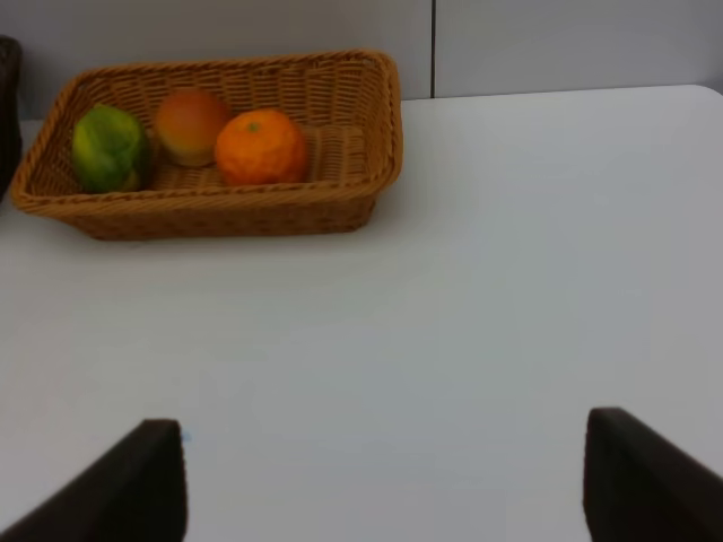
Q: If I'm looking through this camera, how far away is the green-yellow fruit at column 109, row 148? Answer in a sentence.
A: The green-yellow fruit at column 109, row 148 sits 53.9cm from the camera.
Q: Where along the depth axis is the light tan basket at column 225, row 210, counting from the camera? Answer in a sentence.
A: Seen from the camera, the light tan basket at column 225, row 210 lies at a depth of 51.0cm.
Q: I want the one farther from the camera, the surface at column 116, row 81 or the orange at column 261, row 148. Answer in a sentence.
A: Out of the surface at column 116, row 81 and the orange at column 261, row 148, the one further from the camera is the surface at column 116, row 81.
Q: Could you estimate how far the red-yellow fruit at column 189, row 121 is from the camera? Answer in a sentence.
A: Seen from the camera, the red-yellow fruit at column 189, row 121 lies at a depth of 59.0cm.
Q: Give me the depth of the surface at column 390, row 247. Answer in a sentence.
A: The camera sees the surface at column 390, row 247 at a depth of 53.8cm.
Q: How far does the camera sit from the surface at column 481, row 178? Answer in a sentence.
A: In camera coordinates, the surface at column 481, row 178 has a depth of 58.8cm.
